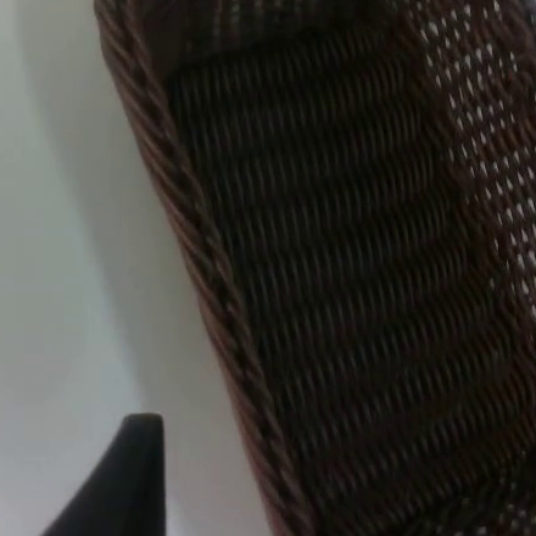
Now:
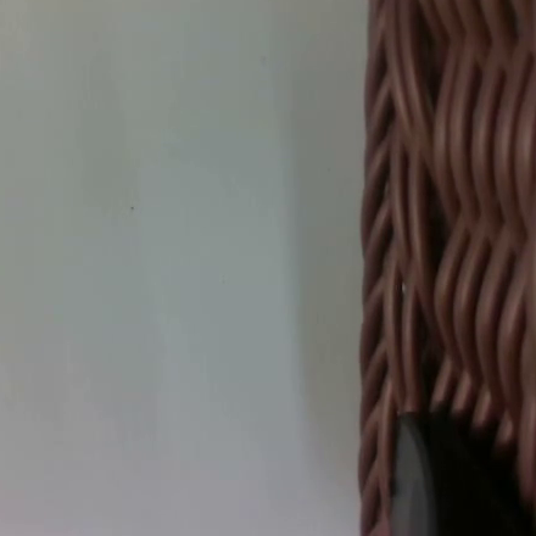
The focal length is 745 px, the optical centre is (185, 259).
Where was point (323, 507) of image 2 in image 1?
out of view
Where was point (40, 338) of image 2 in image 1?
[185, 444]
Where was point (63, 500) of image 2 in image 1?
out of view
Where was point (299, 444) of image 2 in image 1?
out of view
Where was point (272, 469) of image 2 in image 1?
out of view
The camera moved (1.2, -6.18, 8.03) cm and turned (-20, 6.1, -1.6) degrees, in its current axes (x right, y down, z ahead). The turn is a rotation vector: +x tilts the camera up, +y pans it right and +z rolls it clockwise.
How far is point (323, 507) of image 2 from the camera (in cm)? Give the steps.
In image 1: out of view, so can't triangulate
Depth ≈ 30.2 cm
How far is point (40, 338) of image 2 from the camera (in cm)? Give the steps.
In image 1: (185, 444)
Lens distortion: small
Corrected for the turn = (185, 444) rotated by (20, -6.1, 1.6) degrees = (104, 179)
Disparity in y = 179 − 338 = -159 px
Pixels from centre = 179 − 259 = -80 px
Depth = (focal length × move down − pixels from centre × move ahead) ÷ disparity = (745 × (-6.18) − (-80) × 8.03) ÷ (-159) = (-4604.1 − (-642.4)) ÷ (-159) = -3961.7 ÷ (-159) = 24.9 cm
